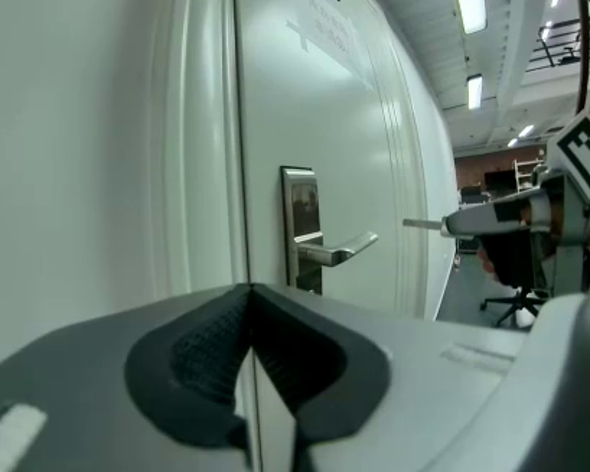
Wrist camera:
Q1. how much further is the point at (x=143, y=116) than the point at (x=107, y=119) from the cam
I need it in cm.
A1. The point at (x=143, y=116) is farther by 2.3 cm.

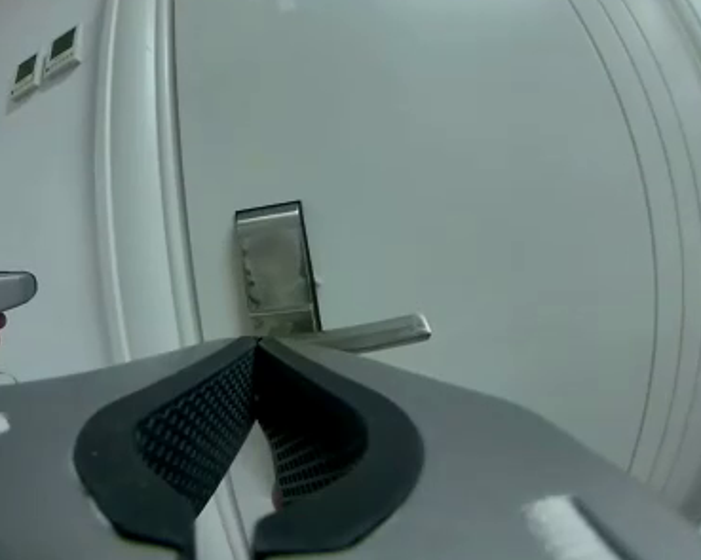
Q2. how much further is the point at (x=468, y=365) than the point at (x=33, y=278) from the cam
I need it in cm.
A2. The point at (x=468, y=365) is farther by 17.5 cm.

